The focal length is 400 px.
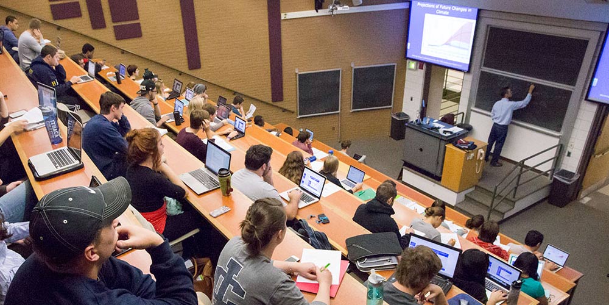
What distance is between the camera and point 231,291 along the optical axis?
2.08 metres

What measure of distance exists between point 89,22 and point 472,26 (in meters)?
7.84

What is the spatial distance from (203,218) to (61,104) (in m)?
2.04

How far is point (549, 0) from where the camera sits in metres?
7.01

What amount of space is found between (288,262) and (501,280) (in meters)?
2.66

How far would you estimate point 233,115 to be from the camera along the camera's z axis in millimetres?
7438

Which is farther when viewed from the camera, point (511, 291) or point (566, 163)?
point (566, 163)

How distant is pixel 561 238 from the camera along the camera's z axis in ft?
21.8

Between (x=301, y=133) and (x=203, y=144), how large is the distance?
7.68ft

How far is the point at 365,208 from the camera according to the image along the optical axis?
387 centimetres

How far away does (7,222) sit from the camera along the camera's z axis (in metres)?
2.55

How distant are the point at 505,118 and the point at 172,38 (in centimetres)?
719

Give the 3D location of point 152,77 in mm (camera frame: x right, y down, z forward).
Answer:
(-2811, -1392, 7422)

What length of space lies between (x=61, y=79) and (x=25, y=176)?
2.93 metres

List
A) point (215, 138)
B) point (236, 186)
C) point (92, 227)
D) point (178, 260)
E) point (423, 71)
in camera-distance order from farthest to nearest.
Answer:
point (423, 71), point (215, 138), point (236, 186), point (178, 260), point (92, 227)

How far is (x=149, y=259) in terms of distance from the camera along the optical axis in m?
2.27

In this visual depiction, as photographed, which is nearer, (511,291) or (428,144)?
(511,291)

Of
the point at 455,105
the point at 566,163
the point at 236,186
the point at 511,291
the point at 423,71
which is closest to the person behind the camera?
the point at 511,291

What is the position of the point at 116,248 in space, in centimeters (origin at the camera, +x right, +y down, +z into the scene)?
(-76, 39, 161)

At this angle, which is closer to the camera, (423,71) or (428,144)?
(428,144)

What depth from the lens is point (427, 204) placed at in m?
6.82

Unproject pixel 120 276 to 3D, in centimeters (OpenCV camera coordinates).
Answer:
(-78, 52, 170)

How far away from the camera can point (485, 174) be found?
26.9 ft
